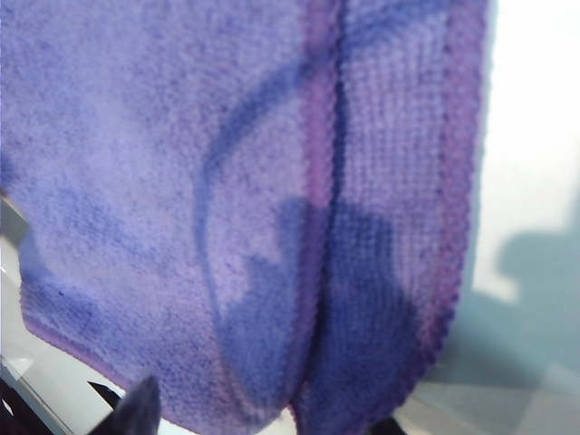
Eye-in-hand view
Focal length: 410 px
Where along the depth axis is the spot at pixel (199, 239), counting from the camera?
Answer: Estimated at 10.7 centimetres.
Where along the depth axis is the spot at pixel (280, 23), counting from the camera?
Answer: Estimated at 6.5 centimetres.
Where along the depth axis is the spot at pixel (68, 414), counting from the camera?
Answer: Estimated at 34.9 centimetres.
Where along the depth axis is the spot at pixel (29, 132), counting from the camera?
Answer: Estimated at 12.4 centimetres.
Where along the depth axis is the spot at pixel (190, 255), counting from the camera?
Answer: Estimated at 11.4 centimetres.
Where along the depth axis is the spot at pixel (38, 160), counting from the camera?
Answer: Estimated at 12.9 centimetres.
